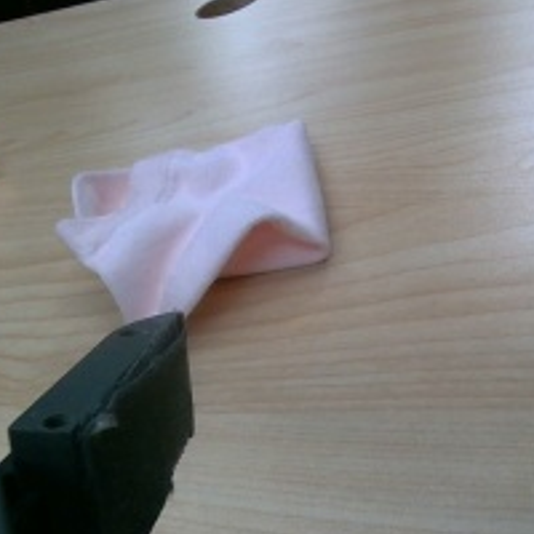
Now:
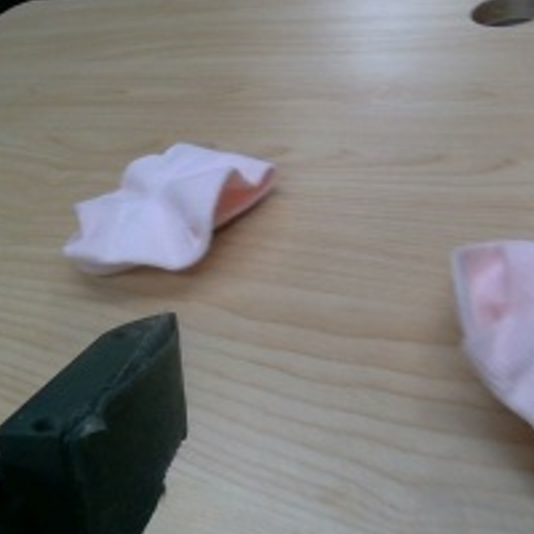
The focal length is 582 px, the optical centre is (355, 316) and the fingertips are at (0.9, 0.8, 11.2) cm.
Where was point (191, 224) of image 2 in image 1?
out of view
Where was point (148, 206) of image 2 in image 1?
out of view
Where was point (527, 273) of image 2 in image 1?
[142, 176]
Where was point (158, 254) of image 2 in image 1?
out of view
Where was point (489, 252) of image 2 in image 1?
[122, 170]
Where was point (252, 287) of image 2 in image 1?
out of view
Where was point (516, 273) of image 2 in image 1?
[133, 177]
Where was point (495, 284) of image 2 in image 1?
[116, 189]
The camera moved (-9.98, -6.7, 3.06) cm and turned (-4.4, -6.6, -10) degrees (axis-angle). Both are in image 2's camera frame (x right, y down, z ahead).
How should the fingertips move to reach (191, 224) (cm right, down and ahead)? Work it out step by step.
In image 1: out of view, so can't triangulate
Depth: about 24.9 cm
Right of the camera = (x - centre x) * depth / focal length = (191 - 355) * 24.9 / 582 = -7.0 cm
Down from the camera = (y - centre y) * depth / focal length = (224 - 316) * 24.9 / 582 = -3.9 cm
From the fingertips = (right, down, depth) - fingertips = (-7.0, -3.9, 24.9) - (0.9, 0.8, 11.2) = (-7.9, -4.7, 13.7) cm
If I closed now, would that point be between the fingertips? no
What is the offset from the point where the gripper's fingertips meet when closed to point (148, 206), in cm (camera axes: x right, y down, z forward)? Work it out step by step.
In image 1: out of view, so can't triangulate
Depth: about 26.4 cm
Right of the camera = (x - centre x) * depth / focal length = (148 - 355) * 26.4 / 582 = -9.4 cm
Down from the camera = (y - centre y) * depth / focal length = (206 - 316) * 26.4 / 582 = -5.0 cm
From the fingertips = (right, down, depth) - fingertips = (-9.4, -5.0, 26.4) - (0.9, 0.8, 11.2) = (-10.3, -5.8, 15.2) cm
If I closed now, would that point be between the fingertips? no
